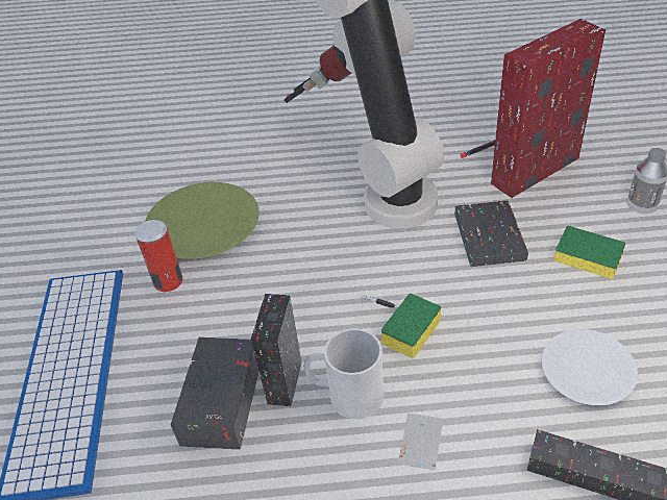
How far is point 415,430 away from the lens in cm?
105.5

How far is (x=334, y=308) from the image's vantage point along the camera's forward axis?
4.063ft

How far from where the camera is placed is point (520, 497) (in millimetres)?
969

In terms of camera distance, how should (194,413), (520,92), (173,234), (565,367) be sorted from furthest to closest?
(173,234) → (520,92) → (565,367) → (194,413)

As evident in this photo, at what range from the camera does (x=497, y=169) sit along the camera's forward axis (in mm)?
1403

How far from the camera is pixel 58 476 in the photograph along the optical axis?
1.033 m

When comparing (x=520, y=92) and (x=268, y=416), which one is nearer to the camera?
(x=268, y=416)

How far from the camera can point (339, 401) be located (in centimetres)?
106.0

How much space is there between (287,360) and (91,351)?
1.166 feet

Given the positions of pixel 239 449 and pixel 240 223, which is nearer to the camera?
pixel 239 449

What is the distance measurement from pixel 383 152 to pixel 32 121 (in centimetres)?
93.2

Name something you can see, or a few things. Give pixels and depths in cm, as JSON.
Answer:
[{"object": "keyboard", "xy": [64, 391], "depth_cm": 113.8}, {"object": "box", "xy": [277, 349], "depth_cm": 100.3}]

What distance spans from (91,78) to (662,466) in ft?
5.156

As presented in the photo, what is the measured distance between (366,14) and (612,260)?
0.597 m

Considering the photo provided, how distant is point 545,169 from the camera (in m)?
1.424

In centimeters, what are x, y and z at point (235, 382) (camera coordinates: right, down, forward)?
(-14.6, 19.8, 107.0)

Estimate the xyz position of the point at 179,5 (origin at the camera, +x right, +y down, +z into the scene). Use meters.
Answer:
(-0.450, -0.717, 2.119)

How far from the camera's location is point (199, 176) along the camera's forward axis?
153.1 centimetres
